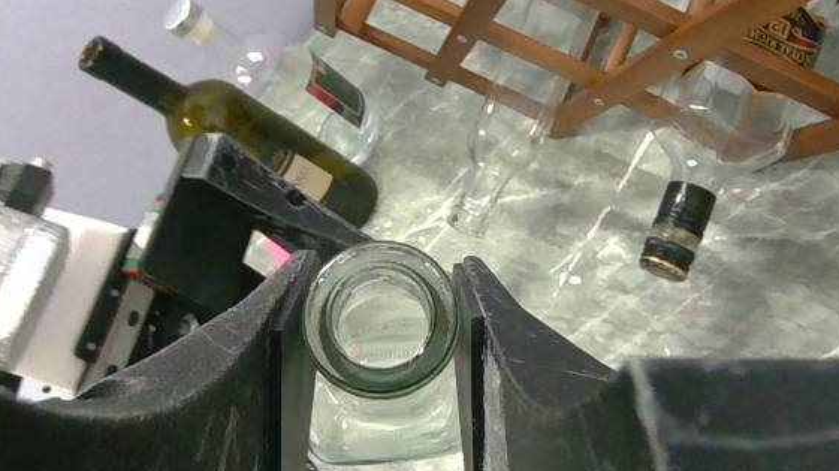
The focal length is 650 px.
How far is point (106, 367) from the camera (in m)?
0.232
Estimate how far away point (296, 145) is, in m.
0.573
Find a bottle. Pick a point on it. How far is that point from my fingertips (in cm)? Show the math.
Where the fingertips would meet: at (391, 268), depth: about 14.9 cm
Bottle: at (205, 106), depth: about 51.8 cm
Ahead = object depth - fingertip depth = 51.8 - 14.9 = 36.9 cm
Right of the fingertips: about -16.3 cm
Down from the fingertips: about -8.2 cm
Distance = sqrt(ahead^2 + right^2 + down^2) = sqrt(36.9^2 + (-16.3)^2 + (-8.2)^2) = 41.2 cm
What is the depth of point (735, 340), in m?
0.414
